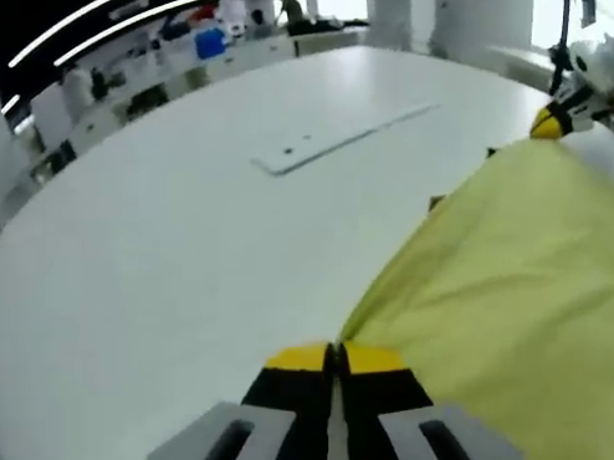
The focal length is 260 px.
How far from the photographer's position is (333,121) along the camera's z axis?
329mm

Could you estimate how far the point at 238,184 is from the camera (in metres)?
0.254

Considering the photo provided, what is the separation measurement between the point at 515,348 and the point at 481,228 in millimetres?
91

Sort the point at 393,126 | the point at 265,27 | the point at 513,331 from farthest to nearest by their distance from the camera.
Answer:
the point at 265,27
the point at 393,126
the point at 513,331

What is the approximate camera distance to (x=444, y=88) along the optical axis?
411mm

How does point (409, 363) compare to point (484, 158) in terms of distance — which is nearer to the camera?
point (409, 363)

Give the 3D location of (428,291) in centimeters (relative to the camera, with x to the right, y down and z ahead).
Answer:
(6.6, 3.4, 13.2)

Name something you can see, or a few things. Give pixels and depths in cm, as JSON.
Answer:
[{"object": "garment", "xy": [522, 300], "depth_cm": 11.4}, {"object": "white table", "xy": [148, 250], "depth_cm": 20.9}]

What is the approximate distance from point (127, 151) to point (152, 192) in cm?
25.4

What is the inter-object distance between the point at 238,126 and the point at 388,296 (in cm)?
34.1

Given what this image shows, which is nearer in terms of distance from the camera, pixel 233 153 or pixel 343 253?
pixel 343 253

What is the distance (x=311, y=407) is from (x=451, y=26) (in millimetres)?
5169

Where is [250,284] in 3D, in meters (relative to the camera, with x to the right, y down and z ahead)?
(-0.038, 0.035, 0.169)

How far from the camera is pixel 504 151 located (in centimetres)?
22.5

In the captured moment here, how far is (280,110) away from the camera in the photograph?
1.285 feet

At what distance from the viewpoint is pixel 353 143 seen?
279 millimetres

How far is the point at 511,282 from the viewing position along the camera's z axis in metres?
0.125

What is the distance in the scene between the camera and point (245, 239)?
198 mm
